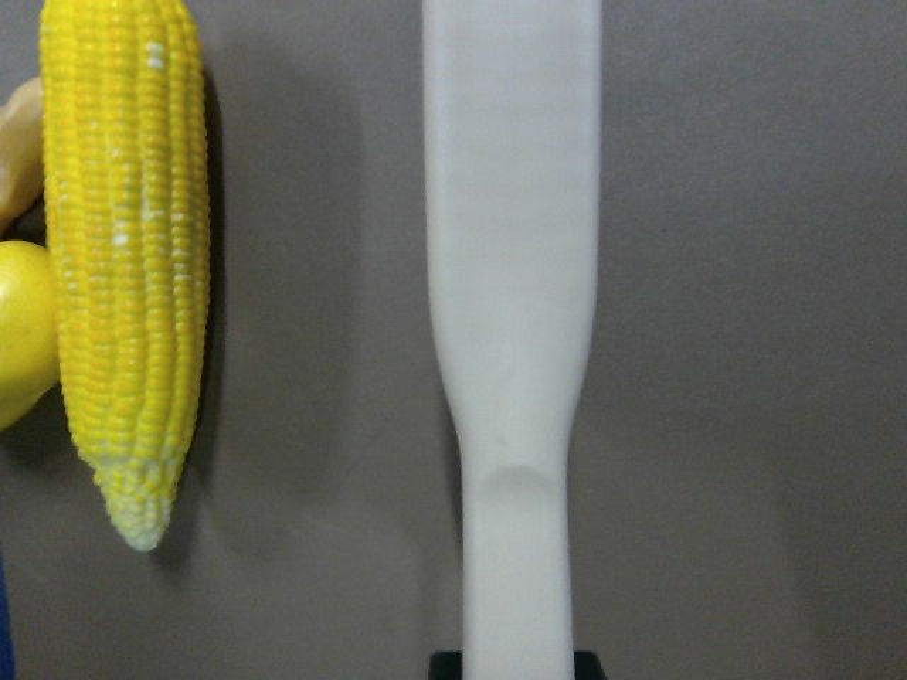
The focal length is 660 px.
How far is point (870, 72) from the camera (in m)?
0.199
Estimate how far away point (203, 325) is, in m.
0.231
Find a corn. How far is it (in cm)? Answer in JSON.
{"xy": [129, 268], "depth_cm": 20.9}
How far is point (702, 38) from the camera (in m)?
0.208
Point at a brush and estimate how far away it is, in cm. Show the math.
Position in the image: (510, 282)
Endpoints: (435, 340), (590, 340)
Size in the image = 590 - 435 = 155 px
Real size ≈ 3.0 cm
Distance from the camera = focal length * real size / size in the image = 660 * 3.0 / 155 = 12.8 cm
